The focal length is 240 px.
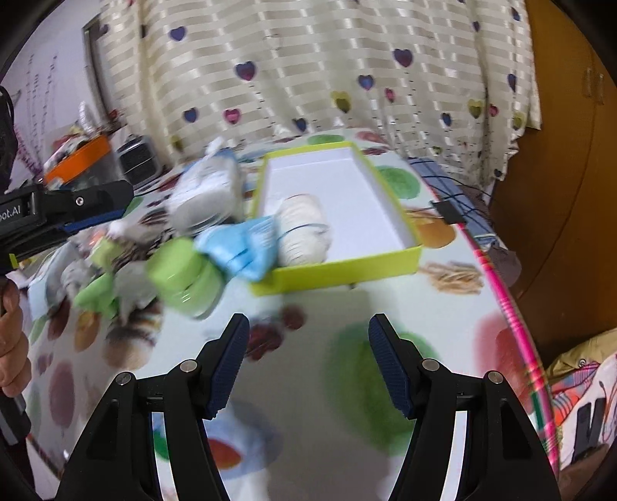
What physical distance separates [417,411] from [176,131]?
77.7 cm

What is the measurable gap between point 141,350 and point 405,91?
2.742 feet

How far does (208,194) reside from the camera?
24.0 cm

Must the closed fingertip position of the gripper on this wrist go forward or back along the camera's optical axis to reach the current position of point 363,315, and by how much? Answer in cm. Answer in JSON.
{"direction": "forward", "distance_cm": 5.2}

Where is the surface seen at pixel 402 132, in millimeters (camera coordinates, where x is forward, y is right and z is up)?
(634, 304, 401)

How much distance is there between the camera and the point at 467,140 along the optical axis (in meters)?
0.618

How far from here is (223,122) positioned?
22.19 inches

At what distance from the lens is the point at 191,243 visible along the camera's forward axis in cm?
18.0

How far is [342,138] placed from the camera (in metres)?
0.477

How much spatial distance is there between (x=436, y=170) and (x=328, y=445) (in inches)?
30.06

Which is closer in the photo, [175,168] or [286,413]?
[286,413]

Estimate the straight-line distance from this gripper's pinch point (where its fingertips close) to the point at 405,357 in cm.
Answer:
6.3

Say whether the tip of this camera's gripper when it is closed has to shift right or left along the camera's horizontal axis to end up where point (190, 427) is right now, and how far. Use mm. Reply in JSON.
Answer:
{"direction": "left", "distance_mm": 32}

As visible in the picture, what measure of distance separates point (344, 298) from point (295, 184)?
216 mm

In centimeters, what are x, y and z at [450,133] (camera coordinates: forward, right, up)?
(60.3, 47.9, 41.4)

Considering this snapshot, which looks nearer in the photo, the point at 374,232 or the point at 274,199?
the point at 374,232

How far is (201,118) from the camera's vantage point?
537 millimetres

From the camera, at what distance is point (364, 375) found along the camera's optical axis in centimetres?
14.6

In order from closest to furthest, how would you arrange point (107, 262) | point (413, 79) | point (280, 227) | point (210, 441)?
point (210, 441) < point (280, 227) < point (107, 262) < point (413, 79)

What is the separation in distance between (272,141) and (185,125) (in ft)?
0.907

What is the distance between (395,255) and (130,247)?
0.307m

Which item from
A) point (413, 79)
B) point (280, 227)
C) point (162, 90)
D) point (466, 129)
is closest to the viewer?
point (280, 227)

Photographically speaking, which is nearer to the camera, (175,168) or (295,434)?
(295,434)

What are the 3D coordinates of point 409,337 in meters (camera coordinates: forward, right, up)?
(0.160, 0.077, -0.059)

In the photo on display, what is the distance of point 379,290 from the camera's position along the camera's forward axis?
0.641 feet

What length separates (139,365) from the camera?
16.6 centimetres

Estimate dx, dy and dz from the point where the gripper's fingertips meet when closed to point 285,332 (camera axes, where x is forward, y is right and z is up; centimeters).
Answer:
(5.2, -1.8, -2.2)
